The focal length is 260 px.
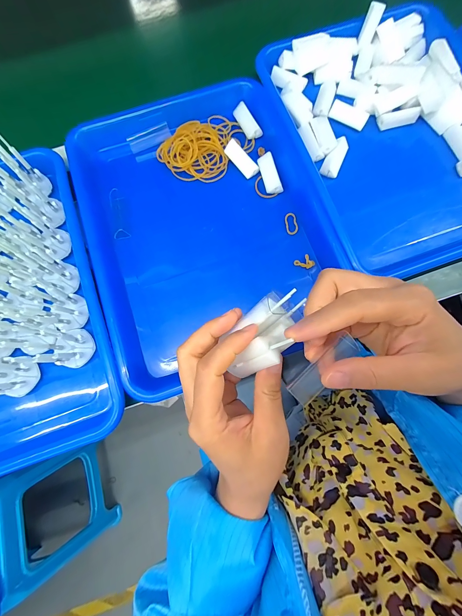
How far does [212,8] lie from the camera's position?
1.206 m

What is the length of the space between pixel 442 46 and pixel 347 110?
13.0 centimetres

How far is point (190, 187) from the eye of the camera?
12.45 inches

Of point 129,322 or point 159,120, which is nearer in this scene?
point 129,322

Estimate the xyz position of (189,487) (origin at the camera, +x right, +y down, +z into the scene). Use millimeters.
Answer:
(-38, 163, 239)

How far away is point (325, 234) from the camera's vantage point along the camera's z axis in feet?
0.905

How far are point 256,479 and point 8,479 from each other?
0.742 metres

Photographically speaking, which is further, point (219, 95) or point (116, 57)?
point (116, 57)

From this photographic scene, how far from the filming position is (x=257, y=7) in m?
1.212

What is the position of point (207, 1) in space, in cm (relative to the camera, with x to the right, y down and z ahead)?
(-10.4, -138.6, 118.9)

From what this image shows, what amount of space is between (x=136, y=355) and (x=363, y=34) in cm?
48.5

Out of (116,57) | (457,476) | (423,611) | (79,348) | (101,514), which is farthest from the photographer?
(116,57)

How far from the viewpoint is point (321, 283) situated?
0.176 meters

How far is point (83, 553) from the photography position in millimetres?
1151

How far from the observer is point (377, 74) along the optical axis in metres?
0.321

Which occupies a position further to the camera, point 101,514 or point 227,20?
point 227,20

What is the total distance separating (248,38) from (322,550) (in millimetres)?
1878

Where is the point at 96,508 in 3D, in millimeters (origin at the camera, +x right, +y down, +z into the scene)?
(-417, 623, 819)

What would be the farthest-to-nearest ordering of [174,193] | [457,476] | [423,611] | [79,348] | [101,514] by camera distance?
[101,514] → [174,193] → [79,348] → [457,476] → [423,611]

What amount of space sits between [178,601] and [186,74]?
188.4cm

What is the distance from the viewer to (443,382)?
0.507ft

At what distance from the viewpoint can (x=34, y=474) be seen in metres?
0.660

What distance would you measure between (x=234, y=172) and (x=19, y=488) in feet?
2.720
